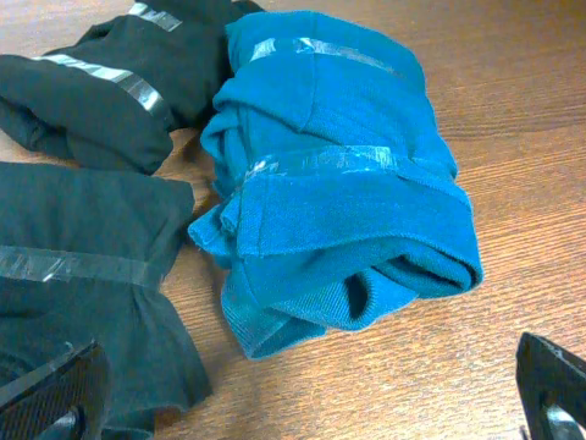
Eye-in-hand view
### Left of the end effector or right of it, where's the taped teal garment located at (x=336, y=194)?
right

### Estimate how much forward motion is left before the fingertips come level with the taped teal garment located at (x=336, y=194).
roughly 9.5 centimeters

